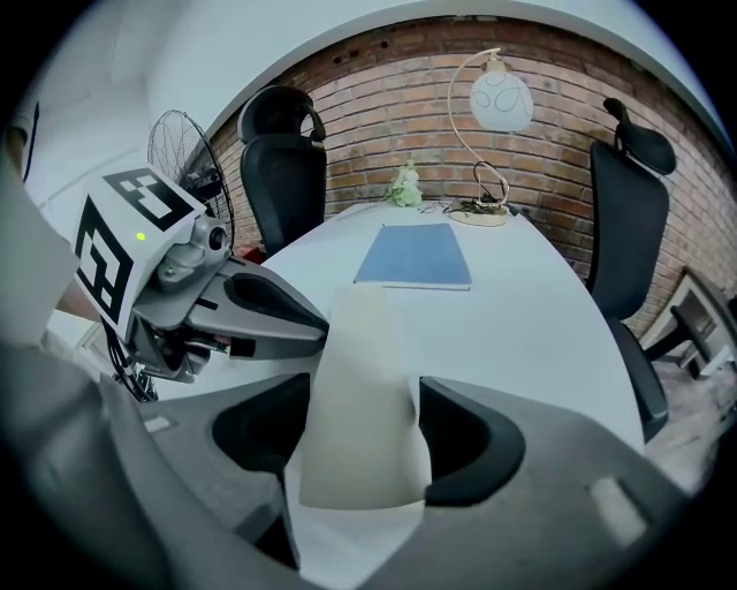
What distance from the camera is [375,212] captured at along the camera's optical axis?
0.52 meters

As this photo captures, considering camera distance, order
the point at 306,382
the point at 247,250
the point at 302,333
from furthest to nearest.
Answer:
the point at 247,250
the point at 302,333
the point at 306,382

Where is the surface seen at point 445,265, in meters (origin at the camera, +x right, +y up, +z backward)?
(0.112, 0.037, -0.226)

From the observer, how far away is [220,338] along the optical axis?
9.0 centimetres

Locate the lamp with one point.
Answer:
(500,104)

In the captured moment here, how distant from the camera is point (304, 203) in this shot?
510 millimetres

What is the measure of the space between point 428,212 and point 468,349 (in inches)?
16.87

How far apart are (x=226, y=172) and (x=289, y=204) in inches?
47.29

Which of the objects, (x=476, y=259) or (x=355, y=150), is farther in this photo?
(x=355, y=150)

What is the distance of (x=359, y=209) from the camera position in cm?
59.3

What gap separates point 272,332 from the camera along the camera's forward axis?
0.347 ft

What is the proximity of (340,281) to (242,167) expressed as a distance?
29.7 cm

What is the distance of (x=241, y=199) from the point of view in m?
1.07

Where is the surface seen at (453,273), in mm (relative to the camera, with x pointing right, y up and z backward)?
(114, 24, -209)

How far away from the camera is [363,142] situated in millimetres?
563

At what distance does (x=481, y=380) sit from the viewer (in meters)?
0.11

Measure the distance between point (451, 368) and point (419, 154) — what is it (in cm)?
69.2

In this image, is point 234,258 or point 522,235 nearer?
point 234,258
